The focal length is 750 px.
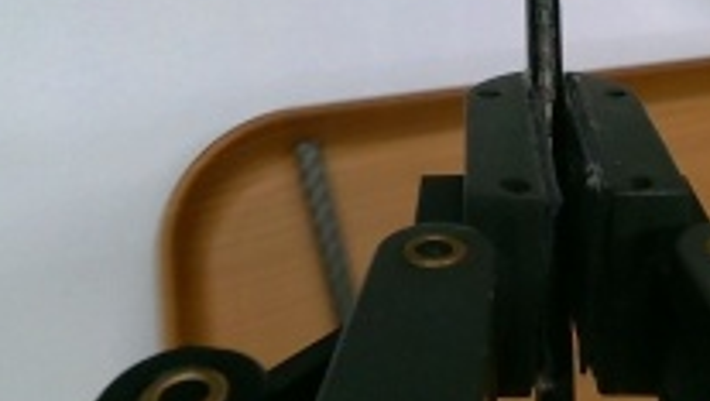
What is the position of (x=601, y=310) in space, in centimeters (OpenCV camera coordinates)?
(2.6, 1.2, 7.8)

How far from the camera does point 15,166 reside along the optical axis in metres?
0.193

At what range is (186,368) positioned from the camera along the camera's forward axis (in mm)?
68

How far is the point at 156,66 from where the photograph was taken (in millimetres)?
204

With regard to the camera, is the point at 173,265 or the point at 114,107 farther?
the point at 114,107

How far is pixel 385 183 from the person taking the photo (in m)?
0.189

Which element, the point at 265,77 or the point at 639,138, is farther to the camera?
the point at 265,77

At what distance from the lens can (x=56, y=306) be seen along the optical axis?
7.18 inches

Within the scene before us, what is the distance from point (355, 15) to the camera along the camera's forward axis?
21.3cm

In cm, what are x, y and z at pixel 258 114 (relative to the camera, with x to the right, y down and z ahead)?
(-2.2, -2.1, 18.6)

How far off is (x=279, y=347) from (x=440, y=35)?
0.320ft

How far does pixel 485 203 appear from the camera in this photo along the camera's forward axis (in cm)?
7.7

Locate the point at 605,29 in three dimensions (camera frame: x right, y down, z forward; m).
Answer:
(0.077, -0.053, 0.217)

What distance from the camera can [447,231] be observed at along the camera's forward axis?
0.245 ft

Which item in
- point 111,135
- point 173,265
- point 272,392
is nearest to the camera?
point 272,392

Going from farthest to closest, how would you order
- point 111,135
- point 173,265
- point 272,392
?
1. point 111,135
2. point 173,265
3. point 272,392

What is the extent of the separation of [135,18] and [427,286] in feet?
0.537

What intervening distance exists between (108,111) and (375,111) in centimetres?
6.7

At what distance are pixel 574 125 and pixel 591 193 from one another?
0.050ft

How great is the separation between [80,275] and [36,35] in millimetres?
65

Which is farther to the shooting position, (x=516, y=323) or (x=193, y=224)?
(x=193, y=224)

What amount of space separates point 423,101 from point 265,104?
0.042 m

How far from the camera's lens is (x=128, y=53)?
0.673 feet
